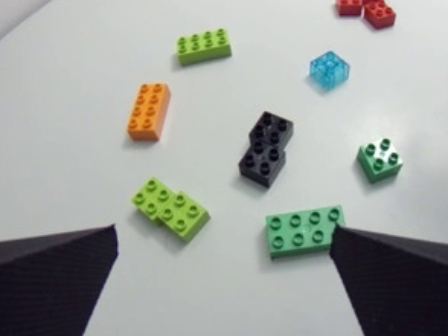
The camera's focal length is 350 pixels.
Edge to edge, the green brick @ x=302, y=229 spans 3 centimeters.
